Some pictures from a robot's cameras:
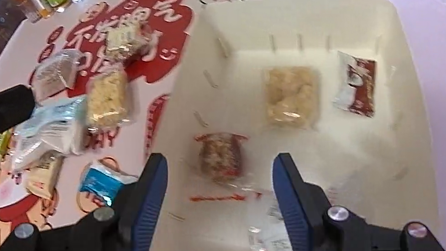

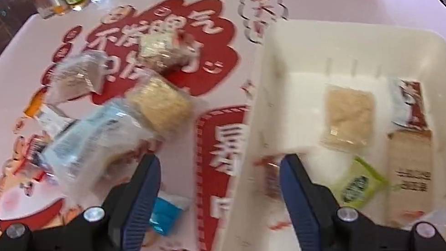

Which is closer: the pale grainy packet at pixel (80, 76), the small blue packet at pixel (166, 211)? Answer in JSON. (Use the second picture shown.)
{"estimate": "small blue packet"}
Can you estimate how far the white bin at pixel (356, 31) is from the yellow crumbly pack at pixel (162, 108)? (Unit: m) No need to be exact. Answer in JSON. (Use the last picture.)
{"estimate_m": 0.26}
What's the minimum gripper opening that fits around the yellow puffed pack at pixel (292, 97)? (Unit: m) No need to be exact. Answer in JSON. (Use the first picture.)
{"estimate_m": 0.06}
